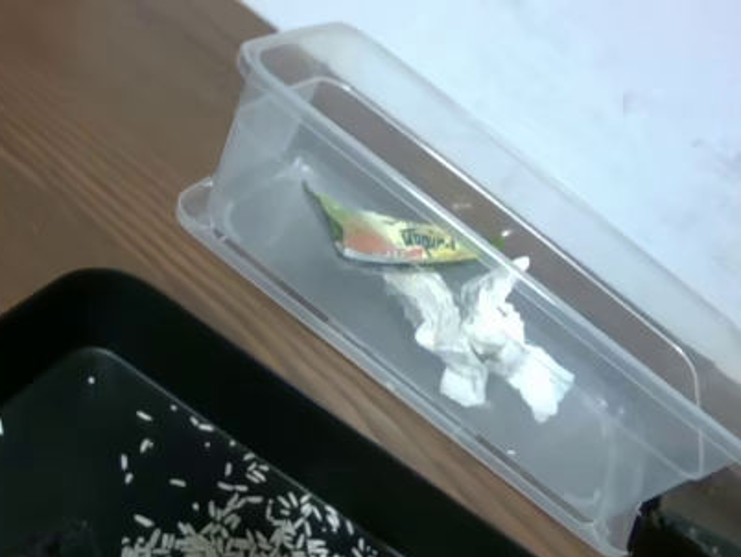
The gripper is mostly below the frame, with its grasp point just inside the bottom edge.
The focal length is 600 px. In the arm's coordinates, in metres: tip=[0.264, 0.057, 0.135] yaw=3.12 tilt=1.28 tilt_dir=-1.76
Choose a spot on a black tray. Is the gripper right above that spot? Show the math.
Black tray: at (96, 329)
Where the gripper would land: below the image
Gap right in the image ≈ -0.054 m
Gap up in the image ≈ 0.137 m
Image right, in the arm's axes = (cos(yaw), sin(yaw)) = (cos(3.12), sin(3.12)) = (-1.000, 0.022)
Image up, in the arm's axes = (-sin(yaw), cos(yaw)) = (-0.022, -1.000)
Move = gap right × image right + gap up × image up = -0.054 × (-1.000, 0.022) + 0.137 × (-0.022, -1.000) = (0.051, -0.138) m
New position = tip + move = (0.264, 0.057) + (0.051, -0.138) = (0.315, -0.081) m
Distance to move = √(0.051² + (-0.138)²) = 0.147 m
Lined up (within 0.02 m)? 0.147 ≥ 0.02, so no
